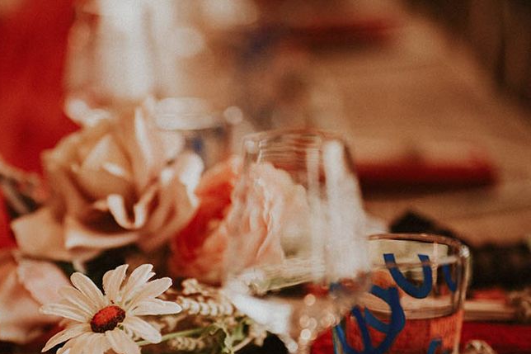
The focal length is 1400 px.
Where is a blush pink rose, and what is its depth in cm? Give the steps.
Pixel: (112, 189)
Endpoints: (18, 243), (193, 153)
Size in pixels = √((193 − 18)² + (243 − 153)²) = 197 px
Real size ≈ 12.5 cm
Depth = focal length × real size ÷ size in pixels = 1400 × 12.5 ÷ 197 = 88.8 cm
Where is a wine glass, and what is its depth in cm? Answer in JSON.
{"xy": [297, 288], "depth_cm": 68.2}
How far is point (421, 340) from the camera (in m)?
0.739
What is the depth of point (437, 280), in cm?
74.2
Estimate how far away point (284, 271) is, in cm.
68.5
